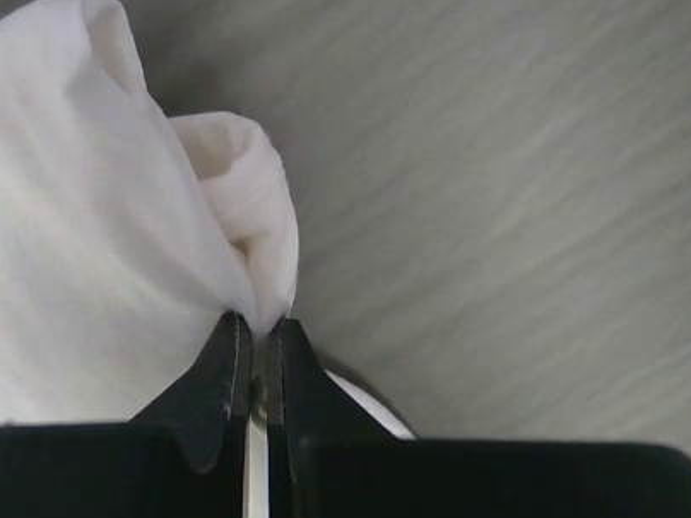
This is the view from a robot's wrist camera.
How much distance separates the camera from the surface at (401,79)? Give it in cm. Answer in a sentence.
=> The distance between the lens and the surface at (401,79) is 14.4 cm.
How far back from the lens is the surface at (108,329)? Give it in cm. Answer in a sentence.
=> From the lens, the surface at (108,329) is about 13.7 cm away.
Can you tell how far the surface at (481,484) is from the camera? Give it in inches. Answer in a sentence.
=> The surface at (481,484) has a depth from the camera of 1.4 in.
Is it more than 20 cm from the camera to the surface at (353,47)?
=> No.
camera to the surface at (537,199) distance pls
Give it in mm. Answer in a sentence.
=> The estimated depth of the surface at (537,199) from the camera is 156 mm.
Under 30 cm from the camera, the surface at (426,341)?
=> Yes.
